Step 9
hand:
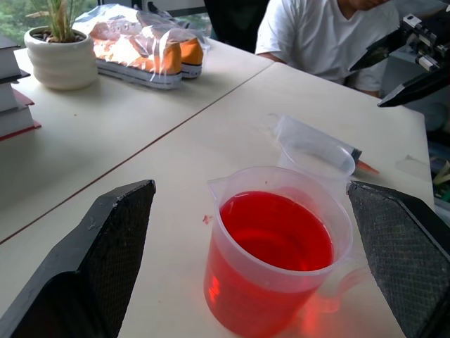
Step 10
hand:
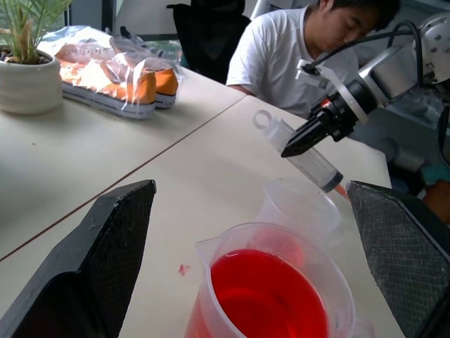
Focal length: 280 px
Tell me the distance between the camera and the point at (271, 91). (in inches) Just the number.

38.3

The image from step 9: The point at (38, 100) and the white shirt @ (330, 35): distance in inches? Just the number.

33.9

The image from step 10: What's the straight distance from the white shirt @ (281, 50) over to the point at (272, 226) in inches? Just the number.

32.8

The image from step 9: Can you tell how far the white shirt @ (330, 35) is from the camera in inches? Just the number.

35.4

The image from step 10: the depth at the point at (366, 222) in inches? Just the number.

3.5

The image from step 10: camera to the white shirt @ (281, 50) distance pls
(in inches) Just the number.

35.4

